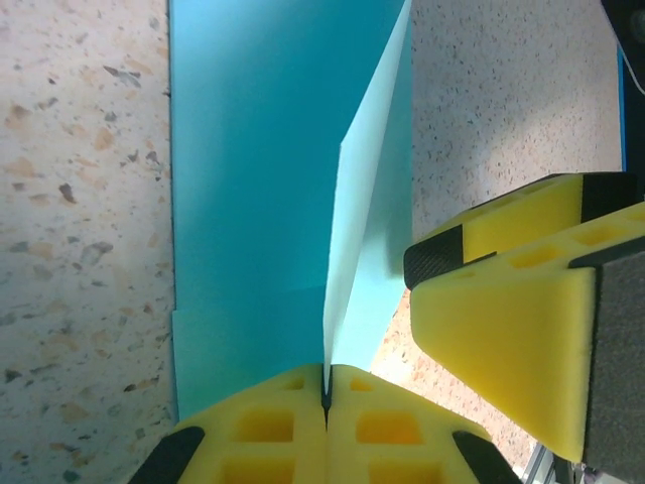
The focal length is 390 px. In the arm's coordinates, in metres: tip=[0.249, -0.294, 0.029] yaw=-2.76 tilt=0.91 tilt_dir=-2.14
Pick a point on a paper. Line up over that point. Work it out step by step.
Paper: pixel (269, 86)
Spot straight below the gripper: (277, 367)
Gap right in the image ≈ -0.003 m
Gap up in the image ≈ 0.075 m
Image right, in the arm's axes = (cos(yaw), sin(yaw)) = (cos(-2.76), sin(-2.76)) = (-0.928, -0.372)
Image up, in the arm's axes = (-sin(yaw), cos(yaw)) = (0.372, -0.928)
Move = gap right × image right + gap up × image up = -0.003 × (-0.928, -0.372) + 0.075 × (0.372, -0.928) = (0.031, -0.068) m
New position = tip + move = (0.249, -0.294) + (0.031, -0.068) = (0.280, -0.362) m
Distance to move = √(0.031² + (-0.068)²) = 0.075 m
Lined up to begin with (within 0.02 m)? 0.075 ≥ 0.02, so no
